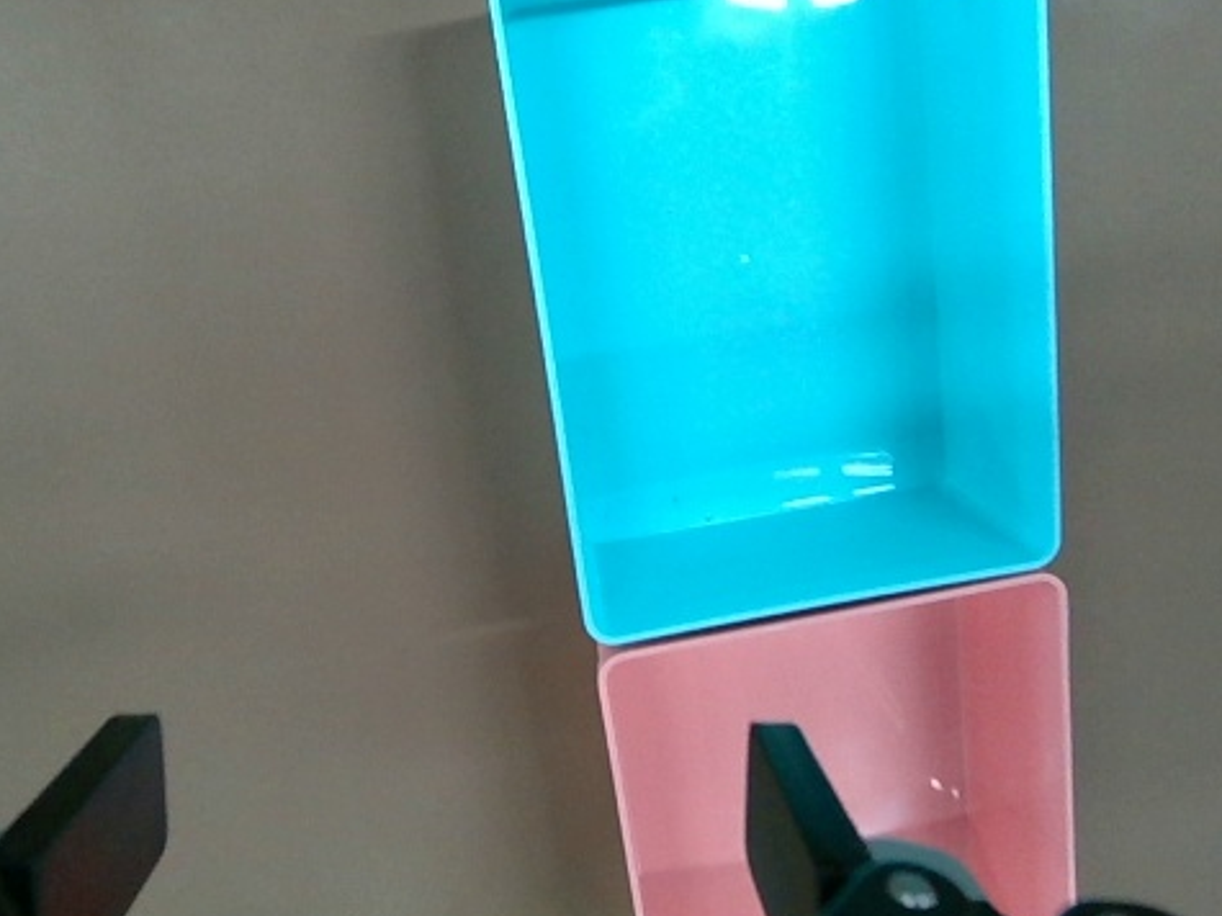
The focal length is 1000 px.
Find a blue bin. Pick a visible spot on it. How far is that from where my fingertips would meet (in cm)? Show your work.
Where the fingertips would meet: at (465, 745), depth ≈ 16.4 cm
Blue bin: at (778, 119), depth ≈ 53.0 cm
Forward = object depth - fingertip depth = 53.0 - 16.4 = 36.6 cm
Right of the fingertips ≈ 14.3 cm
Down from the fingertips ≈ -20.0 cm
Distance = √(forward² + right² + down²) = √(36.6² + 14.3² + (-20.0)²) = 44.1 cm
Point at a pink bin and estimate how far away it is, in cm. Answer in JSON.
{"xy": [927, 701], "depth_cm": 61.1}
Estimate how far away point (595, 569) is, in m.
0.538
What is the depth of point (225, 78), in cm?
50.6
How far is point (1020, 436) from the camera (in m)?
0.499
